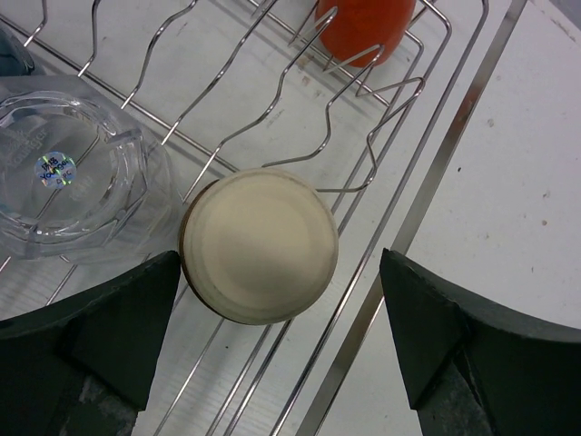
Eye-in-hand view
If the gripper traveled in a straight line from the camera to each object, which trip would be shorter, the orange-red mug or the upside-down cream cup?

The upside-down cream cup

In a left-right flipped copy of this picture, which side would the upside-down cream cup be on relative to the orange-red mug, left or right?

Right

If the orange-red mug were moved to the other side of the upside-down cream cup, which way would it travel in the picture, right or left?

Left

Scanning the photo from top to bottom, do you reach the upside-down cream cup before the orange-red mug?

No

